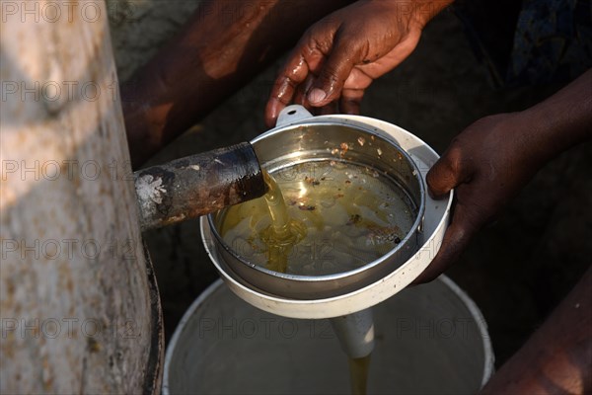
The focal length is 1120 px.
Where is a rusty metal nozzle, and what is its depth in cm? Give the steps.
Pixel: (197, 185)
Opposite edges: (138, 202), (259, 167)
Size in pixels = sqrt((259 - 138)^2 + (202 - 167)^2) = 126 px
True size: about 10.7 cm
Distance from the camera = focal length * true size / size in pixels = 1120 * 10.7 / 126 = 95.1 cm
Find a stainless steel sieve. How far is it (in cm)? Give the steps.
Pixel: (342, 150)
Opposite edges: (271, 294), (374, 128)
Size in pixels = sqrt((374 - 271)^2 + (294 - 128)^2) = 195 px
True size: about 19.6 cm
Distance from the camera = focal length * true size / size in pixels = 1120 * 19.6 / 195 = 112.6 cm
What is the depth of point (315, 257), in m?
1.075
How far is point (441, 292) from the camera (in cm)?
133.4
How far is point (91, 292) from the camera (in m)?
0.843
